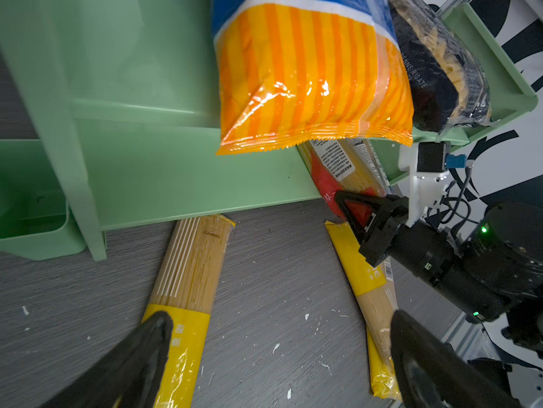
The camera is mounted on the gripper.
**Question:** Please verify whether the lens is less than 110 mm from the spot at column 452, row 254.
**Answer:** No

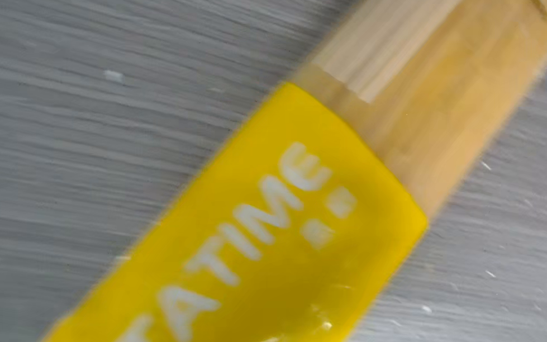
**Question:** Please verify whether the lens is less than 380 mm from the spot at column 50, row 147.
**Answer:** Yes

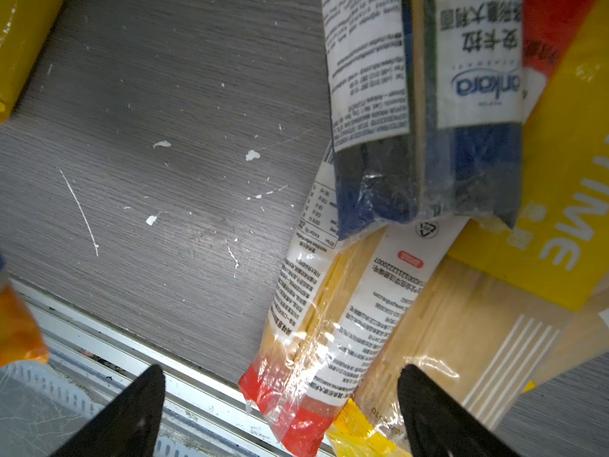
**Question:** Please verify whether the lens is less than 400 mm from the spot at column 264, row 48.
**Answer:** Yes

